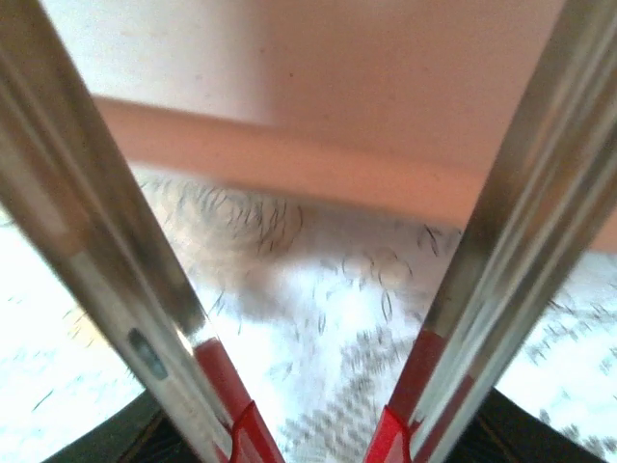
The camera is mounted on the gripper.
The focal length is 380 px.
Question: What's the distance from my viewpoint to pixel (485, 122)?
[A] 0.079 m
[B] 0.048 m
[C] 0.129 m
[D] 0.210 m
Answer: A

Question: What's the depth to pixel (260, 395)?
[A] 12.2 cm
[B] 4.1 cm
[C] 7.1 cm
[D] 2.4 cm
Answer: A

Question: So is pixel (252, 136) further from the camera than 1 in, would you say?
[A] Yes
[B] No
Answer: A

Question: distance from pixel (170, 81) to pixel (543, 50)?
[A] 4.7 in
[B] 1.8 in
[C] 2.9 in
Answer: C

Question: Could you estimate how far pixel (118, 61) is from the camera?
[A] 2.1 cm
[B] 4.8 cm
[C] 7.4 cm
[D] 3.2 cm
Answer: C

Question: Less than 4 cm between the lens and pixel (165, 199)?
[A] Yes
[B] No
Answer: B

